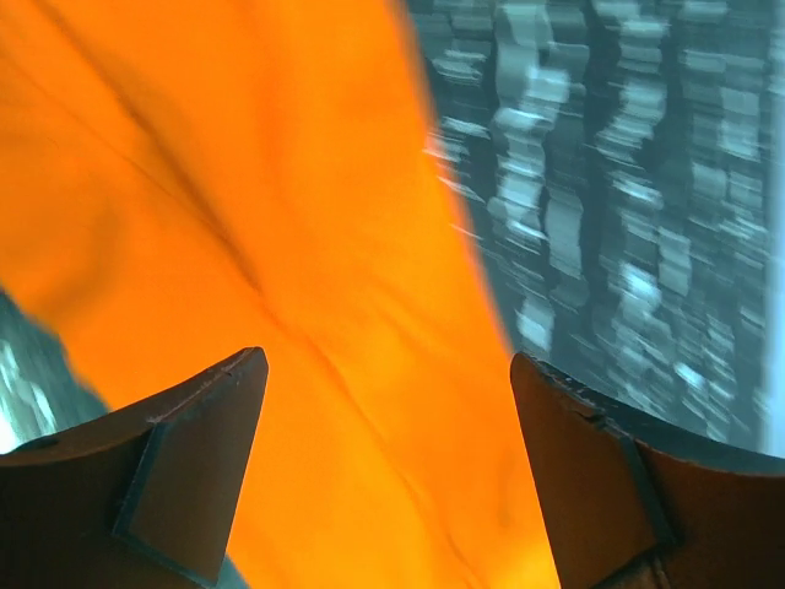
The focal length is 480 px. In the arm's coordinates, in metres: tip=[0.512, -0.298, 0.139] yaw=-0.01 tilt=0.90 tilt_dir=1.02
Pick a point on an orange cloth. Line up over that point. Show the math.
Orange cloth: pixel (218, 183)
Spot straight below the gripper: (276, 314)
Offset right in the image: about -0.026 m
Offset up in the image: about 0.061 m
Image right, in the arm's axes = (cos(yaw), sin(yaw)) = (cos(-0.01), sin(-0.01)) = (1.000, -0.010)
Image up, in the arm's axes = (-sin(yaw), cos(yaw)) = (0.010, 1.000)
Move = offset right * image right + offset up * image up = -0.026 * (1.000, -0.010) + 0.061 * (0.010, 1.000) = (-0.025, 0.061) m
Target = tip + move = (0.512, -0.298) + (-0.025, 0.061) = (0.487, -0.237) m
Length of the move = sqrt((-0.025)^2 + 0.061^2) = 0.066 m
Lined up before the move (within 0.02 m)? 0.066 >= 0.02, so no
